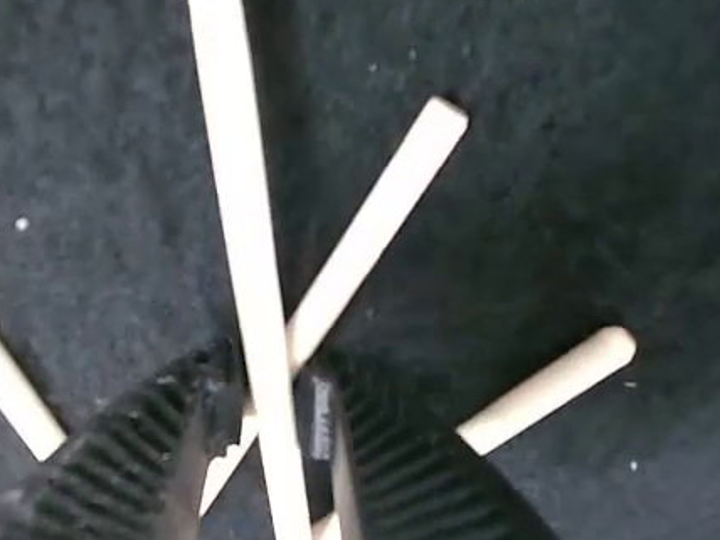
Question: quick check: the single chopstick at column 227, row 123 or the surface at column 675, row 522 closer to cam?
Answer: single chopstick at column 227, row 123

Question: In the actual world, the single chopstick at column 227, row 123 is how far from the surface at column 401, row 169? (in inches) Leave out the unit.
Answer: 0.9

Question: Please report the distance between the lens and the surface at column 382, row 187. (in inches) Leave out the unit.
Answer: 4.0

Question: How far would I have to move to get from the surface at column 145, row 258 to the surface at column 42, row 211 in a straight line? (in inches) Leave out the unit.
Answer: 0.6

